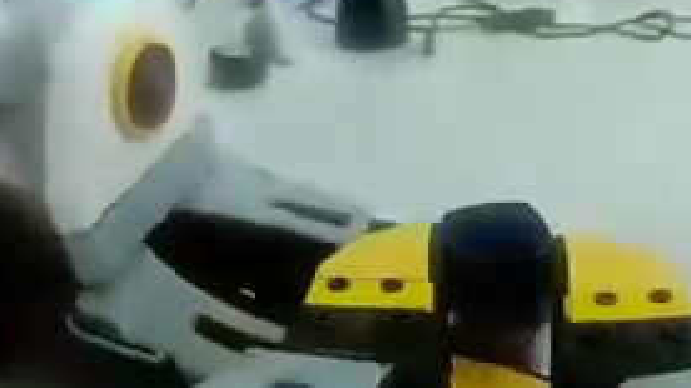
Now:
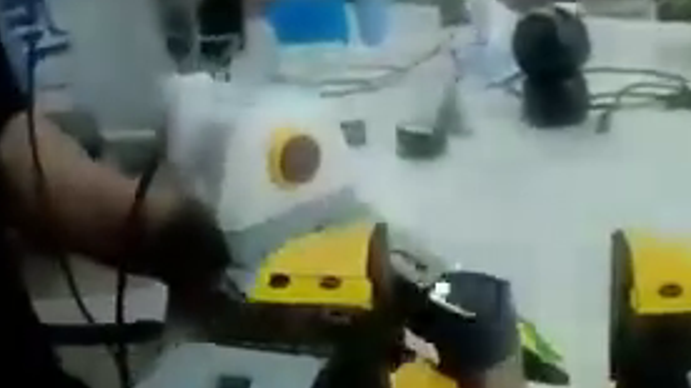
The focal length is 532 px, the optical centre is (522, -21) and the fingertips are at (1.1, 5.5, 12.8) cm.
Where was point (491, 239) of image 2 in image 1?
[346, 168]
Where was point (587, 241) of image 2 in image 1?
[437, 164]
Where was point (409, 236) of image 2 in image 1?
[277, 178]
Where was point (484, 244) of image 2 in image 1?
[347, 175]
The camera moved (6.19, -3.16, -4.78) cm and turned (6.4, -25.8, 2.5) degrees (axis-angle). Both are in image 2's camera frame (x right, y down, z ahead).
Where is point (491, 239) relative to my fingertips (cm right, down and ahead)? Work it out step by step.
In image 1: (346, 168)
Lens distortion: significant, but it mostly cancels in the depth
With the camera's turn undone = (346, 168) rotated by (-6.4, 25.8, -2.5) degrees = (600, 232)
Disparity in x = 600 - 491 = 109 px
Pixels from centre = 600 - 522 = 78 px
Depth = (focal length * move right - pixels from centre * move ahead) / disparity = (532 * 6.19 - 78 * (-4.78)) / 109 = (3293.08 - (-372.84)) / 109 = 3665.92 / 109 = 33.6 cm
Right of the camera ≈ -2.1 cm
Down from the camera ≈ 18.0 cm
Offset = (right, down, depth) - fingertips = (-2.1, 18.0, 33.6) - (1.1, 5.5, 12.8) = (-3.2, 12.5, 20.8) cm
Is that point where the fingertips would close? no
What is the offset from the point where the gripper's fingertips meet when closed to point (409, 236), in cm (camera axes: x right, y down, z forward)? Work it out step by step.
In image 1: (277, 178)
Lens distortion: too large to triangulate
Depth by eye ≈ 33.8 cm
Right of the camera ≈ -8.0 cm
Down from the camera ≈ 18.2 cm
Offset = (right, down, depth) - fingertips = (-8.0, 18.2, 33.8) - (1.1, 5.5, 12.8) = (-9.1, 12.7, 21.0) cm
Is that point where the fingertips would close? no
